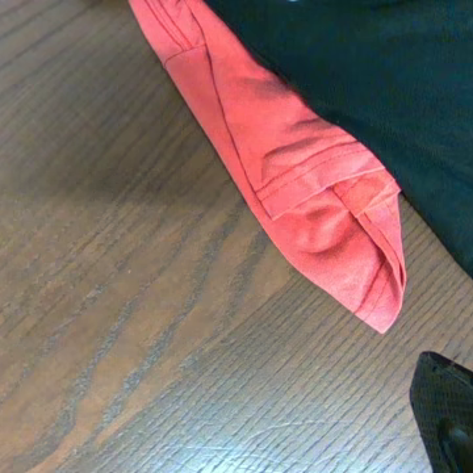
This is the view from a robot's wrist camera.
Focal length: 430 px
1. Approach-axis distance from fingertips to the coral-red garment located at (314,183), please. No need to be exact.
133 mm
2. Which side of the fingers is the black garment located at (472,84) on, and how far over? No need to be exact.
Right by 146 mm
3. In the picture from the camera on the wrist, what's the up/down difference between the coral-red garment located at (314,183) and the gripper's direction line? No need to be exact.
Up by 6 mm
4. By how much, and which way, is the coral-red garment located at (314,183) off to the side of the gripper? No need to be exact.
Right by 57 mm
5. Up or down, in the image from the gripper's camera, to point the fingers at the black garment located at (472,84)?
Up
